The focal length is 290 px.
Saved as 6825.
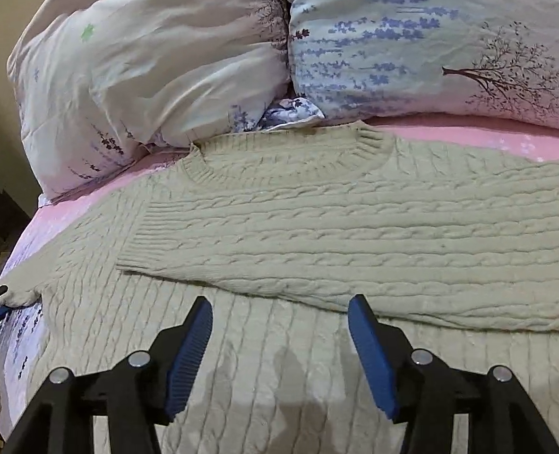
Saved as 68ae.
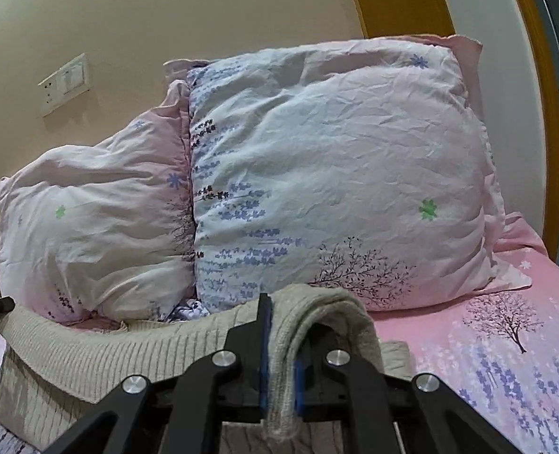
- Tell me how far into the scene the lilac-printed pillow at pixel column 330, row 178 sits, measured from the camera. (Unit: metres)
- 0.31 metres.
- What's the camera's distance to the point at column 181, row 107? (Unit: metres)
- 0.40 metres.
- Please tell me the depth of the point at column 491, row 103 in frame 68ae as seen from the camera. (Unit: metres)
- 0.36 metres.
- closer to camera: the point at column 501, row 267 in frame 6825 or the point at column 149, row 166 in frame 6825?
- The point at column 501, row 267 in frame 6825.
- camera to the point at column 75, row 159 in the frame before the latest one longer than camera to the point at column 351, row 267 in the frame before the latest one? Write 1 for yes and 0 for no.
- 1
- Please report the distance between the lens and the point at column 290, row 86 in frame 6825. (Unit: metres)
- 0.30 metres.
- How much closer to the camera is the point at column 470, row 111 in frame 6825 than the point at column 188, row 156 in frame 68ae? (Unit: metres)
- 0.20 metres.
